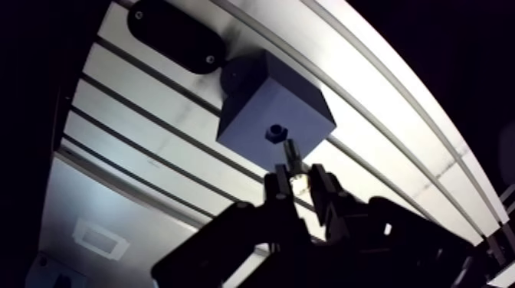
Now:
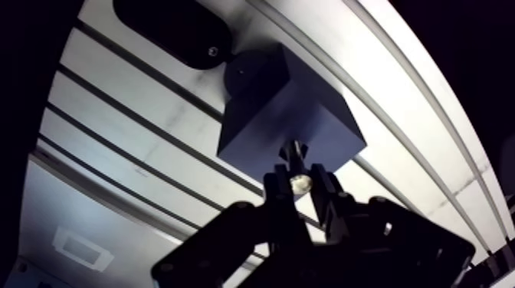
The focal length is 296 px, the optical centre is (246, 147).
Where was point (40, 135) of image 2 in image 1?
[64, 134]
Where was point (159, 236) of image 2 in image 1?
[173, 222]
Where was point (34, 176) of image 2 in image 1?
[59, 172]
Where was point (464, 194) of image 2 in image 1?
[447, 176]
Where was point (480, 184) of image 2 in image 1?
[462, 167]
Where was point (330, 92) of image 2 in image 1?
[308, 87]
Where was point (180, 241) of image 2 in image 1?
[192, 228]
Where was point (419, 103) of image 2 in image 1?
[391, 94]
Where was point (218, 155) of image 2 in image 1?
[216, 141]
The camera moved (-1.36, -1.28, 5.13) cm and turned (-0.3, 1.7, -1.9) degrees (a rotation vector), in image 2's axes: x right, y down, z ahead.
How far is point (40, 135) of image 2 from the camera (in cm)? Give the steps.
Match in image 1: (64, 134)
Lens distortion: too large to triangulate
Depth by eye: about 27.9 cm
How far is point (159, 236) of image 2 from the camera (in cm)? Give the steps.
Match in image 1: (173, 222)
Lens distortion: too large to triangulate
Depth by eye: about 36.0 cm
